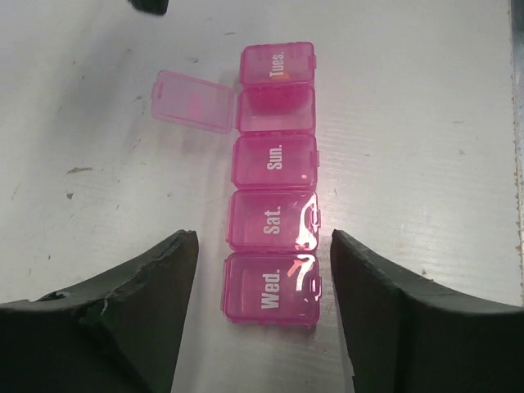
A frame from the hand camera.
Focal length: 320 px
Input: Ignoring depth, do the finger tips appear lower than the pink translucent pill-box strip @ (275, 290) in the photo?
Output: No.
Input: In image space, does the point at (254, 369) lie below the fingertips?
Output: Yes.
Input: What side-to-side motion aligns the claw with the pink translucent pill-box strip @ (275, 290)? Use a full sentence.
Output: The off-center distance of the pink translucent pill-box strip @ (275, 290) from the gripper centerline is 0.5 centimeters to the right.
